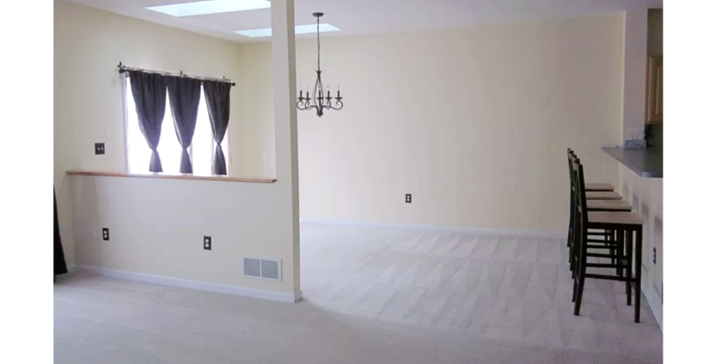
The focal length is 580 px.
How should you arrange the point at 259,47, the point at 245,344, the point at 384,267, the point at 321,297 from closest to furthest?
the point at 245,344 < the point at 321,297 < the point at 384,267 < the point at 259,47

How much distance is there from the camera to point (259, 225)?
4.04 meters

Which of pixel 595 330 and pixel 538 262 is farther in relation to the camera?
pixel 538 262

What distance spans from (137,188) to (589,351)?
3.39 metres

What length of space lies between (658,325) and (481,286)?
4.06 ft

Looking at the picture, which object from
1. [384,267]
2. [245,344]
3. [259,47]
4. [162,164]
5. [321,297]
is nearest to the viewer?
[245,344]

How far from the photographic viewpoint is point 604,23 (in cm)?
567

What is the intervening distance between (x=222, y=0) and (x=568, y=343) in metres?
4.01

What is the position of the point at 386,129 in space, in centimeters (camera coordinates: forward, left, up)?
(663, -26, 60)

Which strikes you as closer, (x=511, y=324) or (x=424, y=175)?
(x=511, y=324)

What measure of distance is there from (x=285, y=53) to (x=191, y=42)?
294 cm

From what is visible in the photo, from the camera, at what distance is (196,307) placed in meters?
3.87

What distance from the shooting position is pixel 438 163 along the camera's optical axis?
644 cm

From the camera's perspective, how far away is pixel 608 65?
5.71 m

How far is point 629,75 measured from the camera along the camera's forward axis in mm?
5558

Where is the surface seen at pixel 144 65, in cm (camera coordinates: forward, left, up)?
(559, 213, 113)

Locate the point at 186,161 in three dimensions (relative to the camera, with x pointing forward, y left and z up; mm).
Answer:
(6178, 1909, 222)

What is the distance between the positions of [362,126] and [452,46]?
4.49ft

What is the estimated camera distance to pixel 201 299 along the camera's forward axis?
404 cm

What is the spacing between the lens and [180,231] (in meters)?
4.33

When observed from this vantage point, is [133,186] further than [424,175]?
No

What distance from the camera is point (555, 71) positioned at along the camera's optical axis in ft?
19.3

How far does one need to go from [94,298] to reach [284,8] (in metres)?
2.44
